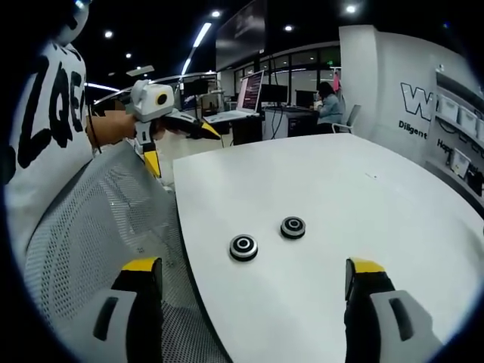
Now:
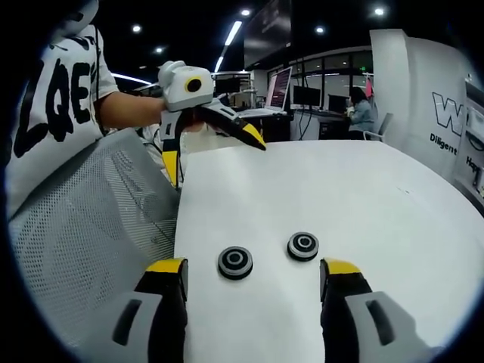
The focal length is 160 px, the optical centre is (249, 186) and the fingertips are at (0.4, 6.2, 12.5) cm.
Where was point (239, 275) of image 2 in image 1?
[248, 257]
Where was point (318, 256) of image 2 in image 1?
[307, 235]
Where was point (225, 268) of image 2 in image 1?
[237, 252]
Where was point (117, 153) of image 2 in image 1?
[115, 164]
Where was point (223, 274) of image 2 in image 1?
[235, 257]
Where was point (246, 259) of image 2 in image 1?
[252, 243]
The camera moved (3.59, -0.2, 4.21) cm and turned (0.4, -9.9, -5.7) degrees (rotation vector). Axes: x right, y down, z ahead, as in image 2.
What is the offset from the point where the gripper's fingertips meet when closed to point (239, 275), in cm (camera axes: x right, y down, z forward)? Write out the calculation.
Same point in image 1: (248, 257)
Lens distortion: significant, but it mostly cancels in the depth
Corrected for the turn = (248, 257) rotated by (-0.4, 9.9, 5.7) degrees = (269, 260)
Parallax in x = 269 - 239 = 30 px
Pixels from centre = 269 - 249 = 20 px
Depth = (focal length * move right - pixels from centre * move ahead) / parallax = (160 * 3.59 - 20 * 4.21) / 30 = (574.4 - 84.2) / 30 = 490.2 / 30 = 16.3 cm
Right of the camera ~ -1.1 cm
Down from the camera ~ 10.3 cm
Offset = (right, down, depth) - fingertips = (-1.1, 10.3, 16.3) - (0.4, 6.2, 12.5) = (-1.5, 4.1, 3.8) cm
Between the fingers? no
